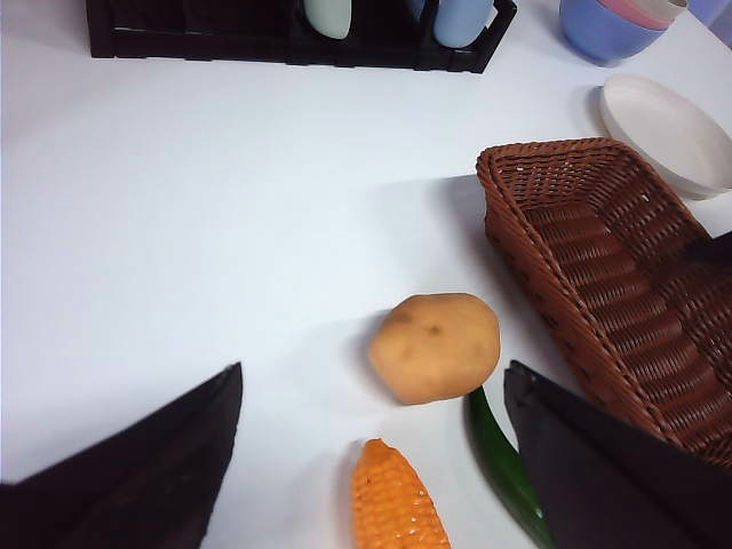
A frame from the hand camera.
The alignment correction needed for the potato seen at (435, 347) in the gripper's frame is 3.4 cm right and 6.8 cm down.
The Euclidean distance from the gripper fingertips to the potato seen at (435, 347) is 16.4 cm.
